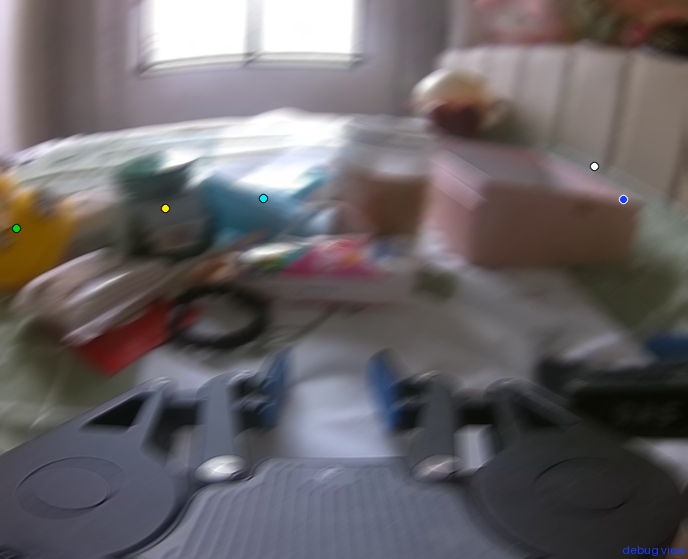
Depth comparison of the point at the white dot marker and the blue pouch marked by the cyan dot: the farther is the point at the white dot marker.
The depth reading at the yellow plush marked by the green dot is 7in.
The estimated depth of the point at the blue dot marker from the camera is 11in.
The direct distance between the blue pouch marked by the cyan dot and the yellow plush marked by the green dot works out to 8in.
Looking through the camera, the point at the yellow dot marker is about 9in away.
